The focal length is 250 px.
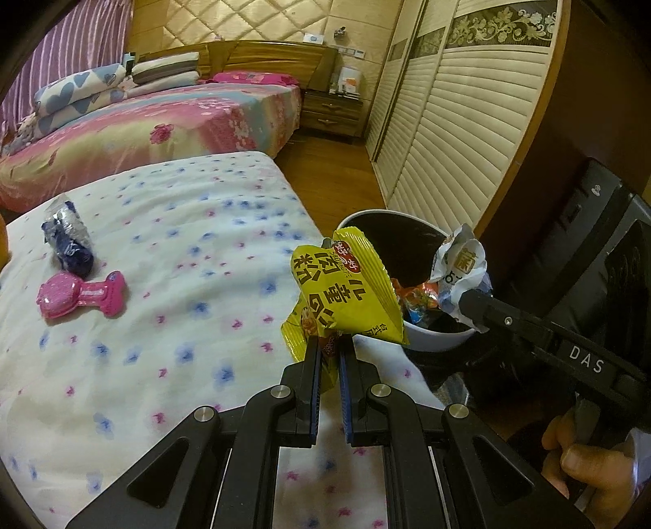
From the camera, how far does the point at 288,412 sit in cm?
7.3

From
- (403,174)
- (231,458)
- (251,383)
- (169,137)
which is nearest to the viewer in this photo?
(231,458)

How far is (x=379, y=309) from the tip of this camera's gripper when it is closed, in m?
0.04

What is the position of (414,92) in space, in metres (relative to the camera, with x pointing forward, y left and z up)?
(1.099, -0.472, 1.013)

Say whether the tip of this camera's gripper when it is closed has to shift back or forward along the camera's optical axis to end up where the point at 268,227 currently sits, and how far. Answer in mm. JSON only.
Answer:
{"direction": "forward", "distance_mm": 99}

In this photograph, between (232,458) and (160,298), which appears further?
(160,298)

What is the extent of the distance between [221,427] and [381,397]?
51 mm

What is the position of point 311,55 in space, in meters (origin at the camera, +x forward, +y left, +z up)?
(1.558, 0.141, 1.839)

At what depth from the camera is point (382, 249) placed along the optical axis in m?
0.36

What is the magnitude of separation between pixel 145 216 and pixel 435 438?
29.7 centimetres

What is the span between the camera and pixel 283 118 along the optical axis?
4.045 ft

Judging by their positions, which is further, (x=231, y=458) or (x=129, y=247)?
(x=129, y=247)

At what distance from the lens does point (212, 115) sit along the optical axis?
1.827 ft

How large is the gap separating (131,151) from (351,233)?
0.69 meters

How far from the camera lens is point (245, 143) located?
0.76m

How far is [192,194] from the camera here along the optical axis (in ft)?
0.84

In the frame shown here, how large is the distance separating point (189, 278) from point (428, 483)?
18.4 centimetres

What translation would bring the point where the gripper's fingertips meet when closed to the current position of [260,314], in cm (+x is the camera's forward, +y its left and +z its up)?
(3.5, 4.4, 1.0)

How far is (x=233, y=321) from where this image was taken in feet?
0.51

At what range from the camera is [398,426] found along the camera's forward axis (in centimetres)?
6.2

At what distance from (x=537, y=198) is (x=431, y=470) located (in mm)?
636

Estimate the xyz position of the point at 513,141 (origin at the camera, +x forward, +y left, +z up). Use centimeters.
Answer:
(42.0, -42.7, 31.3)

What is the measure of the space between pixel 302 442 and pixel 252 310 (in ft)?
0.37

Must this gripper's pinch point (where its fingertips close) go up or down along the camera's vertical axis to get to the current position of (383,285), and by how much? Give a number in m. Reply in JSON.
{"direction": "up", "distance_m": 0.031}

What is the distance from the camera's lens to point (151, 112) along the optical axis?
0.53 m

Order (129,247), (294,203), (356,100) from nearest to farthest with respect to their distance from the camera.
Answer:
(129,247), (294,203), (356,100)

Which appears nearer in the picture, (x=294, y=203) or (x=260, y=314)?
(x=260, y=314)
